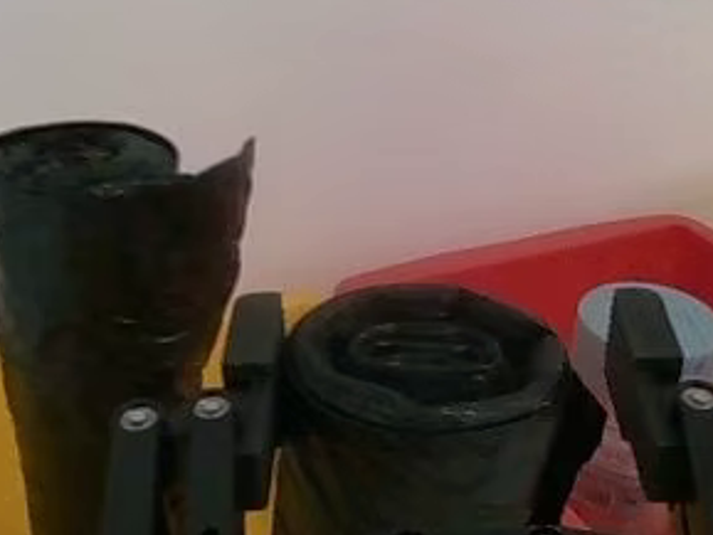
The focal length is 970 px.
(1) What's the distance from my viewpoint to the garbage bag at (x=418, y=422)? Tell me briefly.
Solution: 6.4 inches, roughly.
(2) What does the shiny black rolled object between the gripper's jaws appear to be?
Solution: It appears to be a roll of black plastic bags.
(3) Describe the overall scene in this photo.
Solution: A black gripper is positioned around a dark roll of plastic, with another dark roll standing to the left. Behind them are a red container and something yellow, and a pale cylindrical roll is on the right. The background is a plain, pale surface.
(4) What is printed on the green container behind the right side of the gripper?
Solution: The container there is red, not green, and no print can be seen on it.
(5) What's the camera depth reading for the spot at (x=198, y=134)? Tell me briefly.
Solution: 15.7 inches from the camera.
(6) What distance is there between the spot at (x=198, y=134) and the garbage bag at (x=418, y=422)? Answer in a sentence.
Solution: That's roughly 10.2 inches.
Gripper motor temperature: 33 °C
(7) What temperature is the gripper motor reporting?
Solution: The gripper motor is reporting 33 °C.
